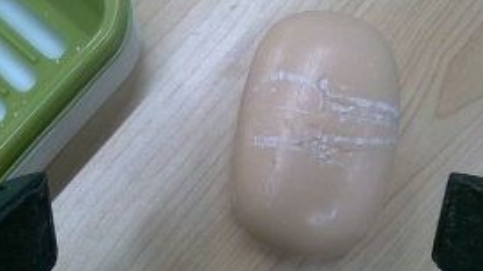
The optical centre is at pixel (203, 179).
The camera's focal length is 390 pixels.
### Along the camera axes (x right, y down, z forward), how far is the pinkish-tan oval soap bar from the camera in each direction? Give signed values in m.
(0.040, -0.024, 0.131)

